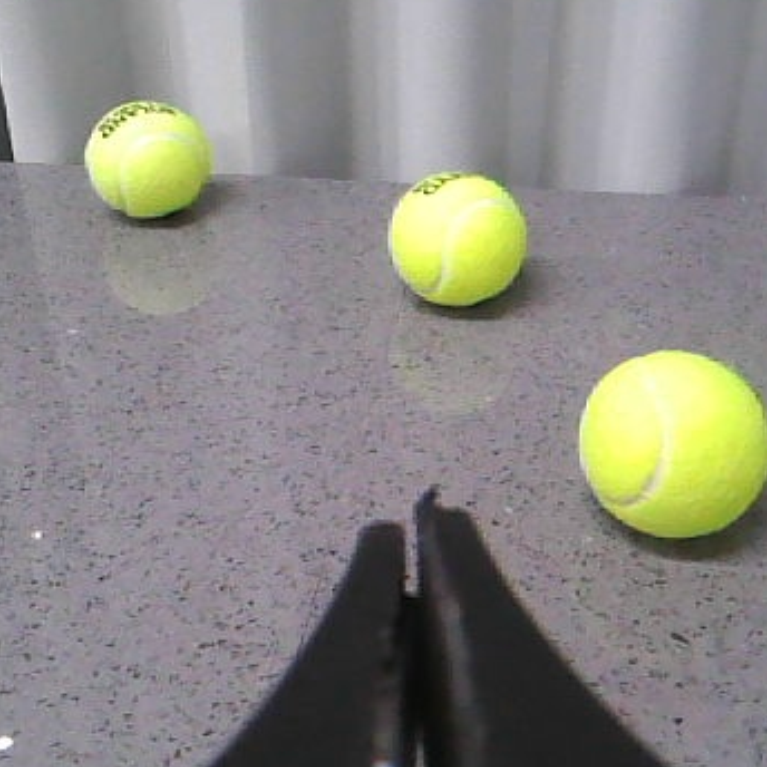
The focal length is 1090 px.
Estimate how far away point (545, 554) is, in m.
0.387
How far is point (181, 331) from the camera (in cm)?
53.0
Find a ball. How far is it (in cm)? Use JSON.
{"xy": [674, 440], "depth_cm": 36.6}
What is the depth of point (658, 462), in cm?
36.6
